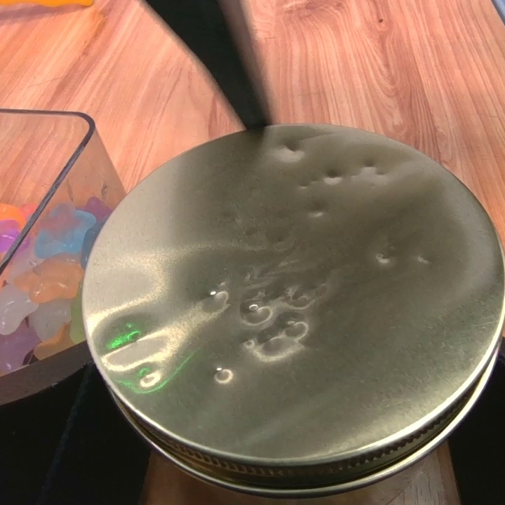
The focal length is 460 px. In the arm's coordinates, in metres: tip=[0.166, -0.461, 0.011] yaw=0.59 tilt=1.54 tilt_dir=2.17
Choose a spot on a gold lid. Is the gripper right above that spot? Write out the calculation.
Gold lid: pixel (291, 305)
Going straight down, the gripper lands at: (301, 314)
Offset right in the image ~ 0.005 m (as if seen from straight overhead; perspective puts the point's pixel left of the landing spot)
Offset up in the image ~ -0.034 m
Image right, in the arm's axes = (cos(yaw), sin(yaw)) = (cos(0.59), sin(0.59)) = (0.831, 0.556)
Image up, in the arm's axes = (-sin(yaw), cos(yaw)) = (-0.556, 0.831)
Move = offset right * image right + offset up * image up = 0.005 * (0.831, 0.556) + (-0.034) * (-0.556, 0.831) = (0.023, -0.025) m
Target = tip + move = (0.166, -0.461) + (0.023, -0.025) = (0.189, -0.486) m
Length of the move = sqrt(0.023**2 + (-0.025)**2) = 0.034 m
Lined up (within 0.02 m)? 0.034 >= 0.02, so no
